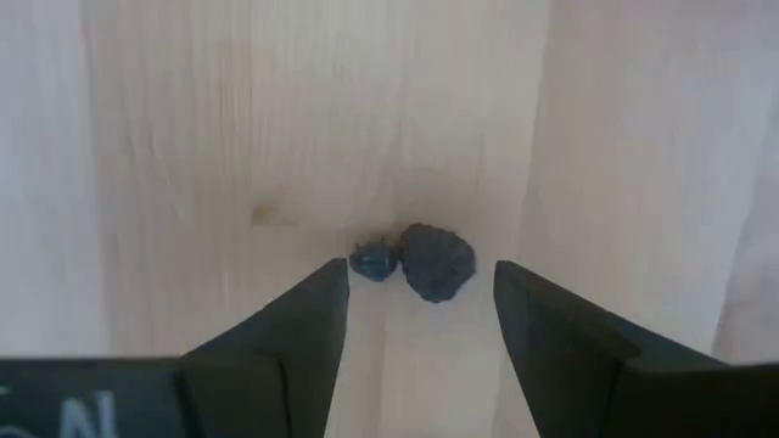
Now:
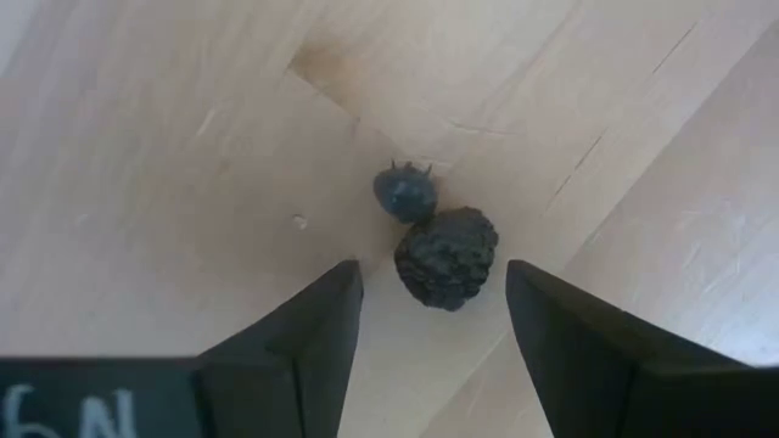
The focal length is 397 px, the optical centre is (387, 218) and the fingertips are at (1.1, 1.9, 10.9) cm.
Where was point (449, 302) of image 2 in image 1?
[442, 293]
